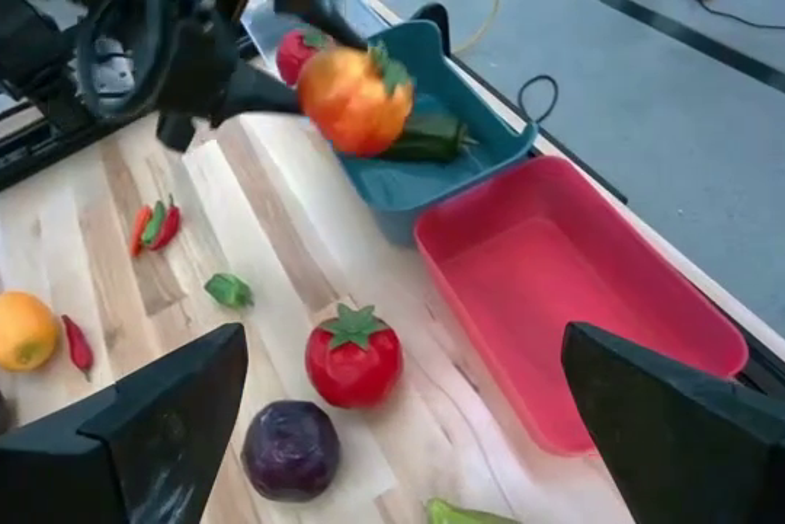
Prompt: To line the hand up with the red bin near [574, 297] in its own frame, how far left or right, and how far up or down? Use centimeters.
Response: right 15.0; down 9.5

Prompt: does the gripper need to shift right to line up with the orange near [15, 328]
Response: nope

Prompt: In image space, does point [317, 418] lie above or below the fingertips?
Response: below

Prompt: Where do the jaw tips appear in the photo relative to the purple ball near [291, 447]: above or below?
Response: above

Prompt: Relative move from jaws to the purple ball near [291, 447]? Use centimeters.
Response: left 5.6; down 15.4; forward 13.9

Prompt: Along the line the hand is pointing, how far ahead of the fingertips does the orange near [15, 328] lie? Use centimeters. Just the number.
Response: 25.7

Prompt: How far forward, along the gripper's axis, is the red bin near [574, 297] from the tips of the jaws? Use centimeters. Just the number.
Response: 23.3

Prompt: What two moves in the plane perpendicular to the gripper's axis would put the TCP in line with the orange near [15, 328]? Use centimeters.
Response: left 30.7; down 13.5

